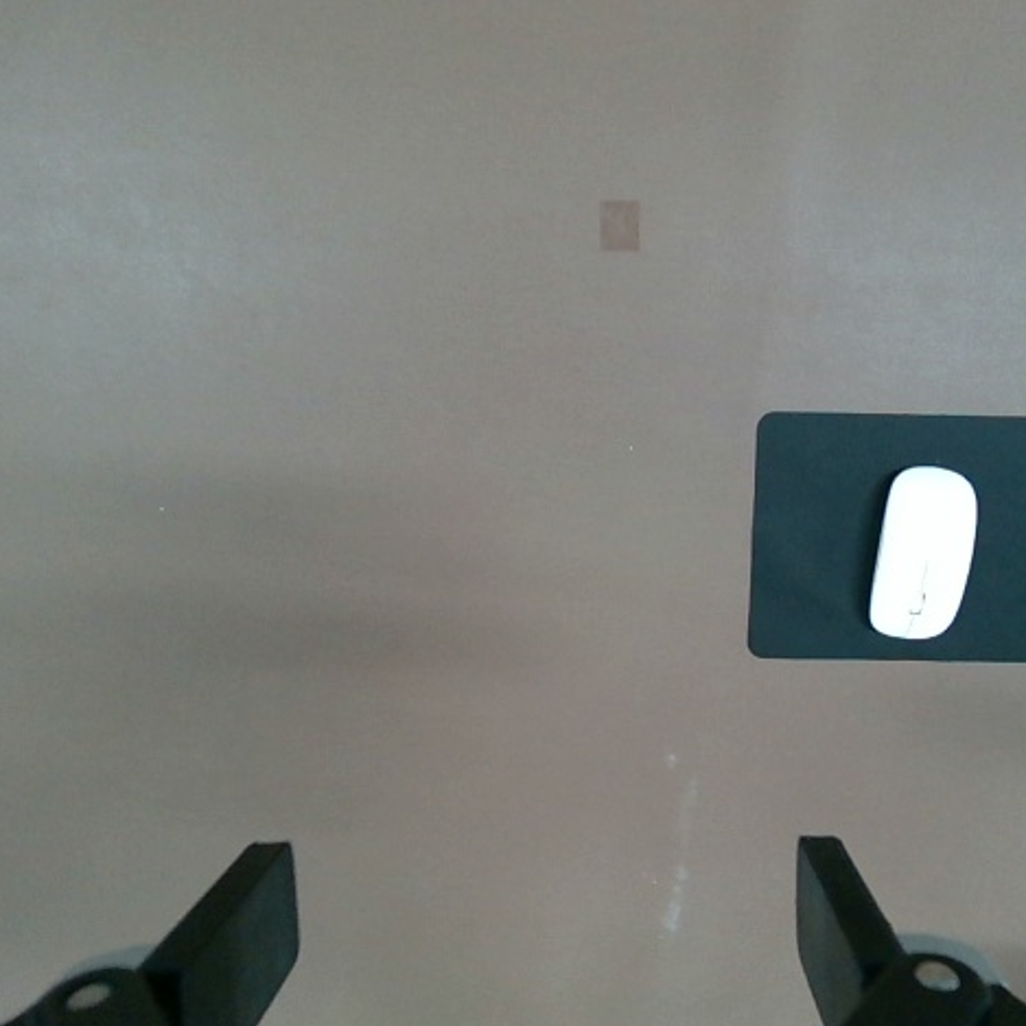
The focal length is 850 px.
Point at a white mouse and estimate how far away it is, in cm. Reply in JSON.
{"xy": [930, 513], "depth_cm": 53.1}
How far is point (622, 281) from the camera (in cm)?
52.7
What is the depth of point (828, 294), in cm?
52.7
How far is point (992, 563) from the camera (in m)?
0.556
